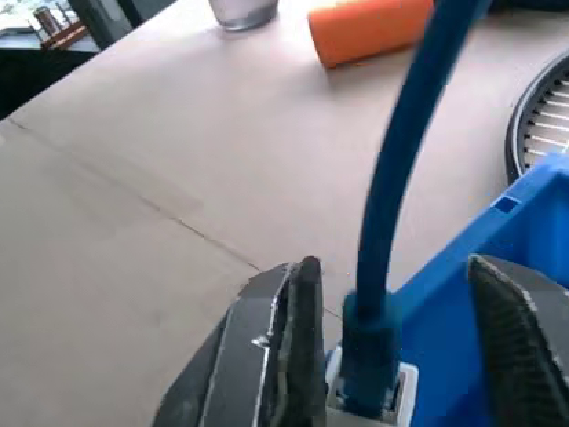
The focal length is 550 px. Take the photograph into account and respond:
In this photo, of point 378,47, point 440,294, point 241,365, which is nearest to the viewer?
point 241,365

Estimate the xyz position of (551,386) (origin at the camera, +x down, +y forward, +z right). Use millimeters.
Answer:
(21, 63, 32)

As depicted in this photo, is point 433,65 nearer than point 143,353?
Yes

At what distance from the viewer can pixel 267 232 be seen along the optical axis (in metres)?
0.36

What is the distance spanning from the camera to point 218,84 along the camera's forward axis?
537 mm

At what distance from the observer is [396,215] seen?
8.4 centimetres

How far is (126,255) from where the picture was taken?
1.294 ft

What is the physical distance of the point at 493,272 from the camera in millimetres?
84

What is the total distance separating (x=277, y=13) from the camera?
607mm

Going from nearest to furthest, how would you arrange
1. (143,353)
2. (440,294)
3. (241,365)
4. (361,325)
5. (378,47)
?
(241,365)
(361,325)
(440,294)
(143,353)
(378,47)

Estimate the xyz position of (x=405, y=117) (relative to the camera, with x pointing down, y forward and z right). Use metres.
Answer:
(-0.013, 0.073, 0.017)

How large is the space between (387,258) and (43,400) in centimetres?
29.9

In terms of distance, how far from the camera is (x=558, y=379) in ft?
0.20

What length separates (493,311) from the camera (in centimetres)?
8.2

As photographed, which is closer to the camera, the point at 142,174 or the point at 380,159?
the point at 380,159

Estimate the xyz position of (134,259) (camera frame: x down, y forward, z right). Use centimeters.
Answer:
(3.2, 38.7, -10.2)

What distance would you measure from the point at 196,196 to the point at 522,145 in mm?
231

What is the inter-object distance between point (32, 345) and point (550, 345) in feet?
1.19

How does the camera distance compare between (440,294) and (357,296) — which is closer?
(357,296)

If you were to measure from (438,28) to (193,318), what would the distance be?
0.28 metres

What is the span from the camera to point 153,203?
1.404 ft

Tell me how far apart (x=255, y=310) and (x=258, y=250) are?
0.27 metres
